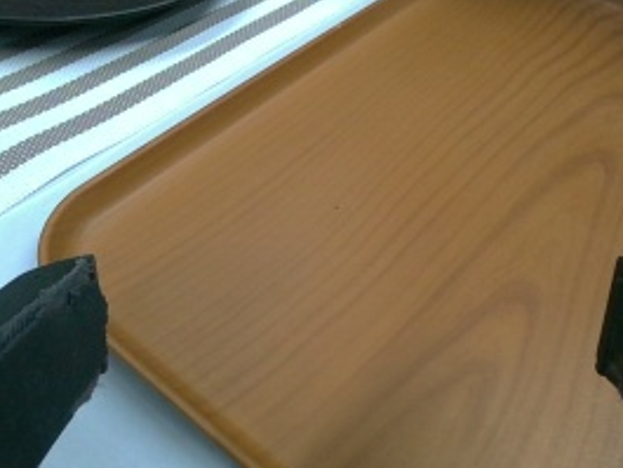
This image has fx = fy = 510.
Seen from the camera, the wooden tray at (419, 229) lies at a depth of 19.9 centimeters.
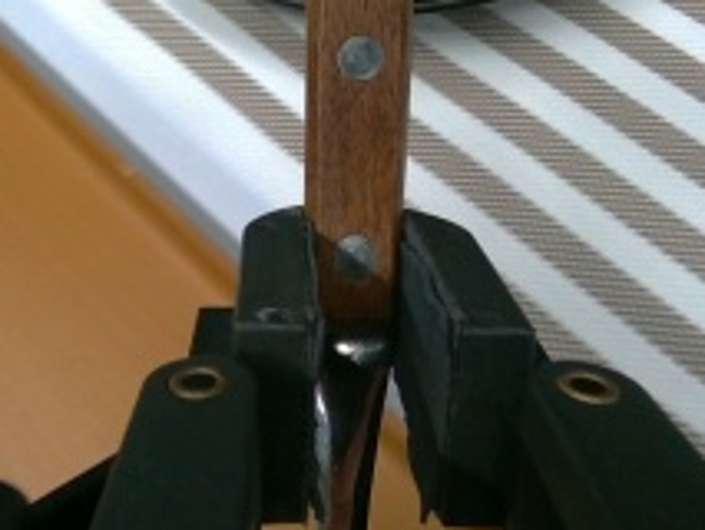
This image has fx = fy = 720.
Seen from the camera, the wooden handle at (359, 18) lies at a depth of 8.1 centimeters.
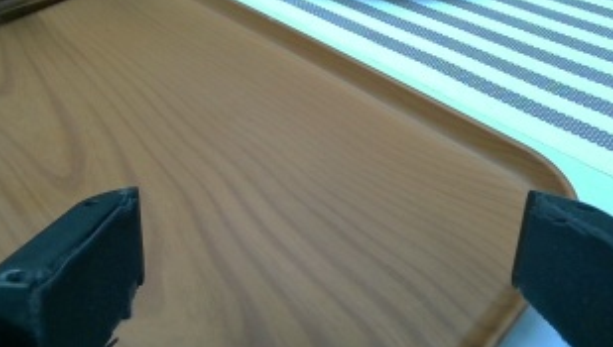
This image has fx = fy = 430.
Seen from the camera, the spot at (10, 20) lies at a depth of 29.7 centimeters.
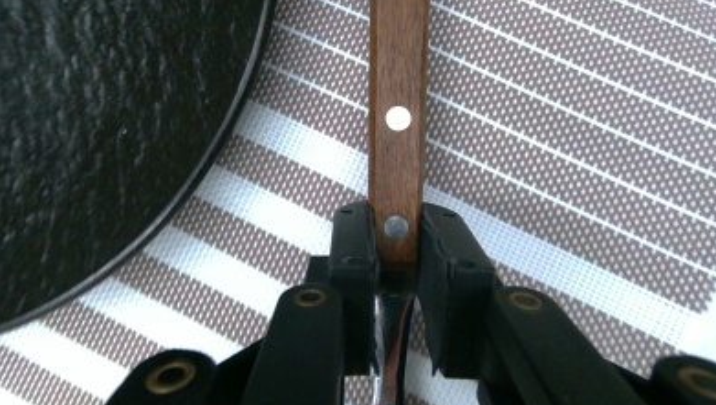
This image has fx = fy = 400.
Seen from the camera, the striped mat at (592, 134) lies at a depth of 11.8 centimeters.
